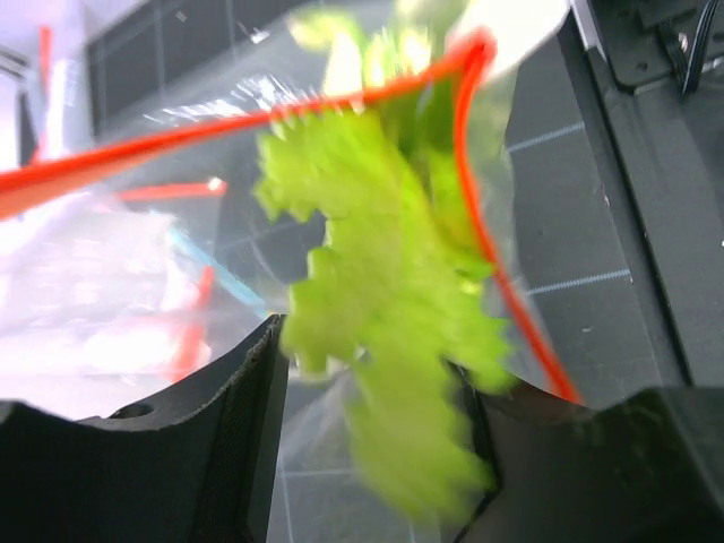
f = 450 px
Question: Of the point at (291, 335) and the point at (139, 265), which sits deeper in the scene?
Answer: the point at (139, 265)

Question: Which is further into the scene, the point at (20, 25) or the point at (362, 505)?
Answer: the point at (20, 25)

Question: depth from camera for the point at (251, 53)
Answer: about 448 mm

